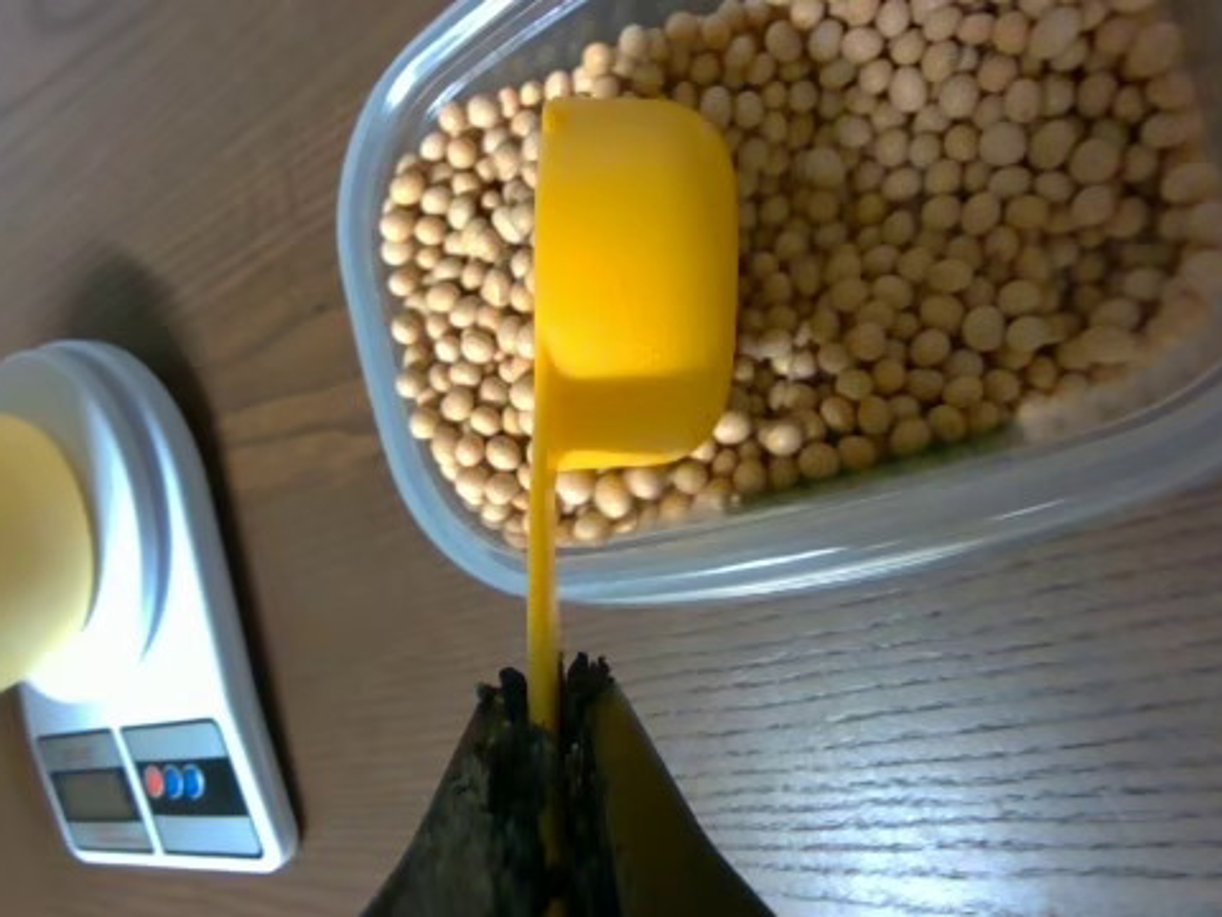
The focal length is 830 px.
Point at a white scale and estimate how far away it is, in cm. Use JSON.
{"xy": [146, 729], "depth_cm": 32.5}
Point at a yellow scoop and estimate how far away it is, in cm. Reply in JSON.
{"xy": [640, 199], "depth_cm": 12.0}
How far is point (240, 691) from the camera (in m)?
0.301
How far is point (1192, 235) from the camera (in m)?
0.127
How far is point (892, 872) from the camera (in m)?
0.195
